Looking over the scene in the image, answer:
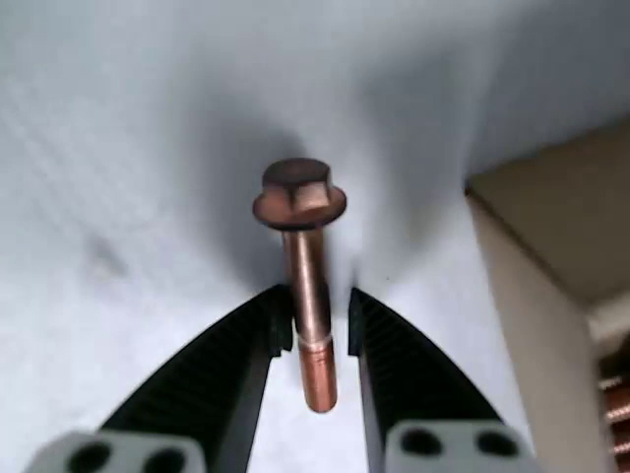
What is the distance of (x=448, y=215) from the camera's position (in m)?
0.14

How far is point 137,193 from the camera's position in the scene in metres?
0.13

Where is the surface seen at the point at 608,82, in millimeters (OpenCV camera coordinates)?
(82, -43, 124)

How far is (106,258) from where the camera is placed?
5.31 inches

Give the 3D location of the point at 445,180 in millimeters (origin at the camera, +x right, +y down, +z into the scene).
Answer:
(39, -17, 134)

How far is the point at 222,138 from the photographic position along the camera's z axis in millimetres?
122

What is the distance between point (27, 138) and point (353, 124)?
87 mm

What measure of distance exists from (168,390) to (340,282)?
2.72 inches

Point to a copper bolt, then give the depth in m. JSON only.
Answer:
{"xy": [300, 276], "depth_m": 0.131}

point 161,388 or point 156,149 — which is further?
point 156,149

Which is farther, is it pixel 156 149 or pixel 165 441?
pixel 156 149

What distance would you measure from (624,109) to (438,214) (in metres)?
0.06

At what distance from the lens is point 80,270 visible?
136 mm

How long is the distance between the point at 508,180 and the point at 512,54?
0.110ft

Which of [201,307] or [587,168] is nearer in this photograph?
[587,168]

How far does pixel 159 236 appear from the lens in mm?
133

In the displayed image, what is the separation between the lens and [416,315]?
15.6cm

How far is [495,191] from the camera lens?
0.12m
